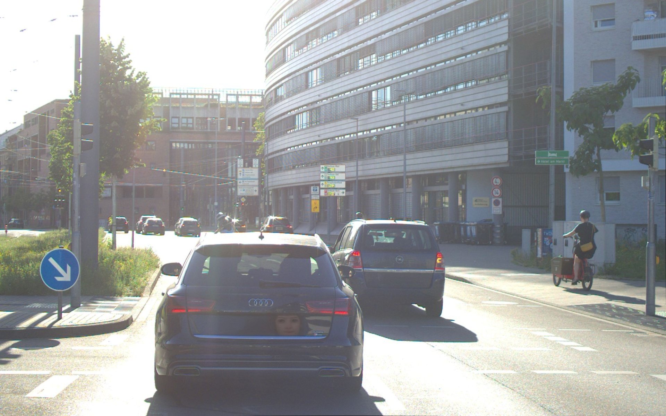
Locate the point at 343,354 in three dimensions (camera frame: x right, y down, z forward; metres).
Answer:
(0.10, 1.18, 9.36)

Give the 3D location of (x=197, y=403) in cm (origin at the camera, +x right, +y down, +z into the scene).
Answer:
(-116, 173, 1037)

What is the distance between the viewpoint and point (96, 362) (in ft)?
44.2

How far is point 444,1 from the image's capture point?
244ft

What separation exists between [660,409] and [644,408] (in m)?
0.30

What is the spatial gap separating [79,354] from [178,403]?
4.48 m

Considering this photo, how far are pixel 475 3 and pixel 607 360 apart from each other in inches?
2209

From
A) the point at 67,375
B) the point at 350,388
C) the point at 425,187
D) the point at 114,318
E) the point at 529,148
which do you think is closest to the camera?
the point at 350,388

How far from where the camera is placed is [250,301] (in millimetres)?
9461

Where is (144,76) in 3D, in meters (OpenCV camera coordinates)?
(-5.55, -3.77, 35.41)

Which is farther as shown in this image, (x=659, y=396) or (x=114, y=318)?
(x=114, y=318)

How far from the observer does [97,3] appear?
25.3 meters

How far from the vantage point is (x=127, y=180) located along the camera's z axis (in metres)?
34.7

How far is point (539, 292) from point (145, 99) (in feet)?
41.9

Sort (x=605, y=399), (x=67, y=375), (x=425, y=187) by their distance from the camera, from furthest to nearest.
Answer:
(x=425, y=187) → (x=67, y=375) → (x=605, y=399)

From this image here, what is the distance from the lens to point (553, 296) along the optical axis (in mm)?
28308

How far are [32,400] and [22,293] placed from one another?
520 inches

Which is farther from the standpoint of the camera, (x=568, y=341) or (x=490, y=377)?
(x=568, y=341)

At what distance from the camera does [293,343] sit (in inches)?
369

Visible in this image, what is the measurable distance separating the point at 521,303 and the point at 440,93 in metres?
48.4

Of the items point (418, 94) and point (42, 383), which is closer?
point (42, 383)

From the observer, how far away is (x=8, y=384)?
11.1m

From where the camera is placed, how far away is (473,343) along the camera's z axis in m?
17.0
